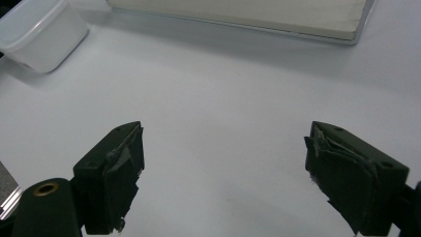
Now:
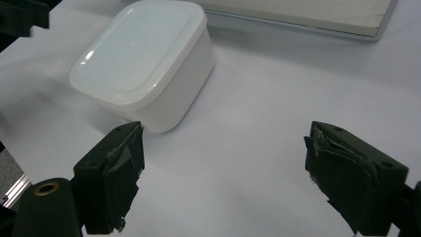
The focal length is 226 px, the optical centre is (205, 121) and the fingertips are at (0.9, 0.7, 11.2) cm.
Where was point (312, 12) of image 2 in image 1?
[293, 18]
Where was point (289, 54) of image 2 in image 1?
[272, 58]
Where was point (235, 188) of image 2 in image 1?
[230, 189]
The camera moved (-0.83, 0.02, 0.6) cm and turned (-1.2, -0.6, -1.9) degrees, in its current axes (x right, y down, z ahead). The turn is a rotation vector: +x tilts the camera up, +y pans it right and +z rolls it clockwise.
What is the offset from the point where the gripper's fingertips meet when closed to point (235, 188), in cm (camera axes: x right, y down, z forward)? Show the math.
In image 1: (230, 189)
Lens distortion: small
Corrected for the turn = (230, 189) rotated by (1.2, 0.6, 1.9) degrees = (230, 185)
Parallax in x = 230 − 235 = -5 px, too small to triangulate
Estimated depth ≈ 18.1 cm
Right of the camera = (x − centre x) × depth / focal length = (235 − 205) × 18.1 / 226 = 2.4 cm
Down from the camera = (y − centre y) × depth / focal length = (188 − 121) × 18.1 / 226 = 5.4 cm
From the fingertips = (right, down, depth) − fingertips = (2.4, 5.4, 18.1) − (0.9, 0.7, 11.2) = (1.5, 4.7, 6.9) cm
Between the fingers? no
